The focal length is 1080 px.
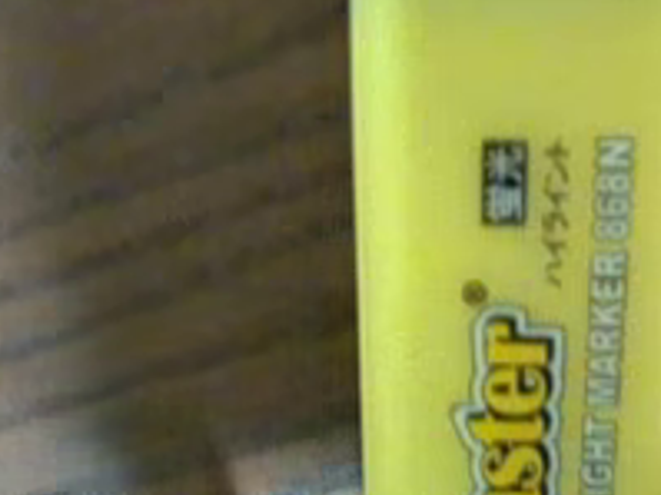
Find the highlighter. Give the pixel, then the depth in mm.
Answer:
(536, 240), 71 mm

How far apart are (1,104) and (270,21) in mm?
23

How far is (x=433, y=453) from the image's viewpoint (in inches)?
3.05

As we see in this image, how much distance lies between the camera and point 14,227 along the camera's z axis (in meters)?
0.09

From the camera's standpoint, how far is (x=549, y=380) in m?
0.07

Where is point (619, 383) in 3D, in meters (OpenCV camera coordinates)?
(0.020, 0.010, 0.074)

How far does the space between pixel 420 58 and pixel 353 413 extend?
0.04 m

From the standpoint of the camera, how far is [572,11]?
0.216ft

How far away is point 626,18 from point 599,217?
0.043 ft

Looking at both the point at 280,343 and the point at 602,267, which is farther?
the point at 280,343

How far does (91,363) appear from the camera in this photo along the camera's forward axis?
0.10m

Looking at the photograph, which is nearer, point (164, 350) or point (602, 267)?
point (602, 267)

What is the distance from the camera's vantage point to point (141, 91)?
8.8 centimetres

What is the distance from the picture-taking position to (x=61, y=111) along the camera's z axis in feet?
0.29

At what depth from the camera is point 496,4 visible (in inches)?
2.62

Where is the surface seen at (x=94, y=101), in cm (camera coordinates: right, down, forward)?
(-1.8, -1.2, 8.9)
